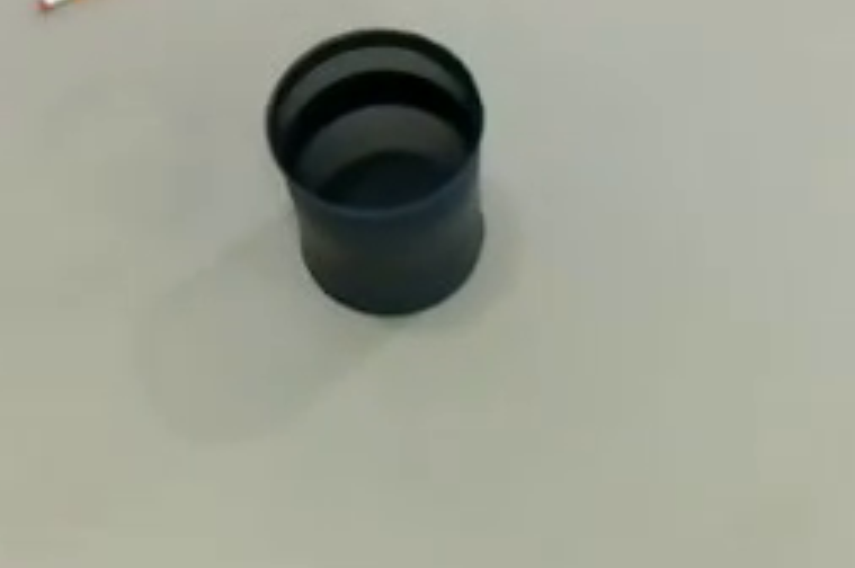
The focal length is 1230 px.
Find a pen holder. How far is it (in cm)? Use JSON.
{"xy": [376, 116], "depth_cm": 51.0}
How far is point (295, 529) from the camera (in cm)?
50.1
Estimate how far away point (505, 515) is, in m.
0.500
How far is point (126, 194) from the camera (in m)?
0.559
